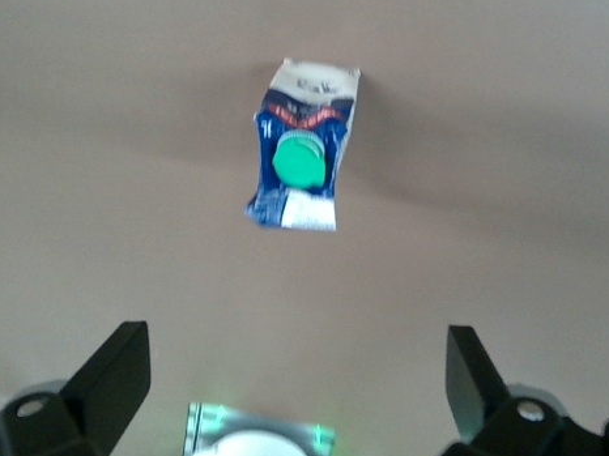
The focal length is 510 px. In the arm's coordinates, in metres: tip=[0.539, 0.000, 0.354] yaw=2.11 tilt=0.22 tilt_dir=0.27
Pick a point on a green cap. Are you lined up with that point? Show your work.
Green cap: pixel (299, 165)
Spot straight below the gripper: (332, 160)
Error right in the picture ≈ -0.020 m
Error up in the picture ≈ 0.000 m
Picture right, in the arm's axes = (cos(yaw), sin(yaw)) = (cos(2.11), sin(2.11)) = (-0.513, 0.858)
Picture up, in the arm's axes = (-sin(yaw), cos(yaw)) = (-0.858, -0.513)
Move = error right · picture right + error up · picture up = -0.020 · (-0.513, 0.858) + 0.000 · (-0.858, -0.513) = (0.010, -0.017) m
Goal = tip + move = (0.539, 0.000) + (0.010, -0.017) = (0.549, -0.017) m
Length of the move = √(0.010² + (-0.017)²) = 0.01972 m
Lined up (within 0.02 m)? 0.01972 < 0.02, so yes
